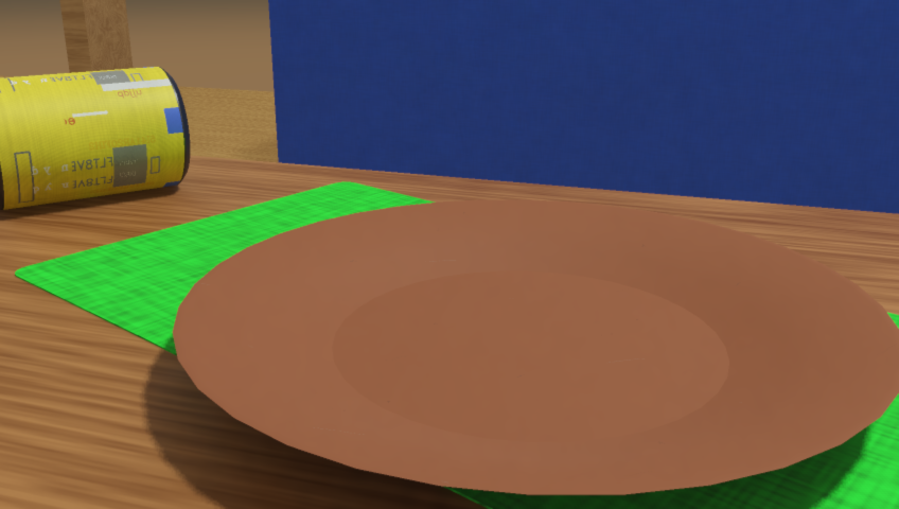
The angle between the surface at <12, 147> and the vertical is 7 degrees.
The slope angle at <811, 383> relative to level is 21 degrees.
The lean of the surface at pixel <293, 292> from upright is 69 degrees.
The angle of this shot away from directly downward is 70 degrees.
